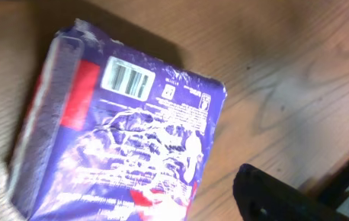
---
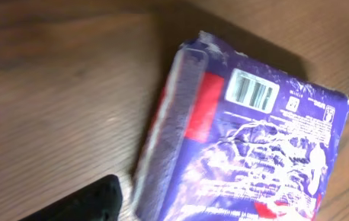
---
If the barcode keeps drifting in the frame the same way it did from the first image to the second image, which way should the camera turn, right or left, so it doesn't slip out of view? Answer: right
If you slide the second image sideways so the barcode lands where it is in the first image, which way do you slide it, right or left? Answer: left
